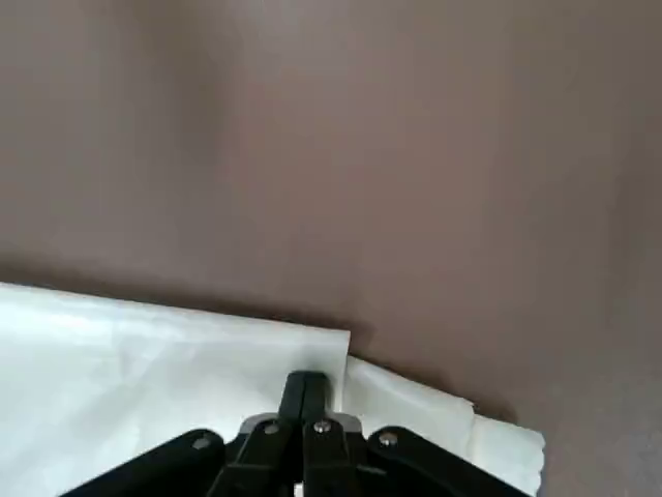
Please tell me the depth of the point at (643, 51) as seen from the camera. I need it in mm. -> 154
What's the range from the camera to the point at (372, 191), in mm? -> 162
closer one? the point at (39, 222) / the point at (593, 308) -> point at (593, 308)
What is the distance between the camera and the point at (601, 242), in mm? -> 150
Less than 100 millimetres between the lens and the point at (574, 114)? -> No.
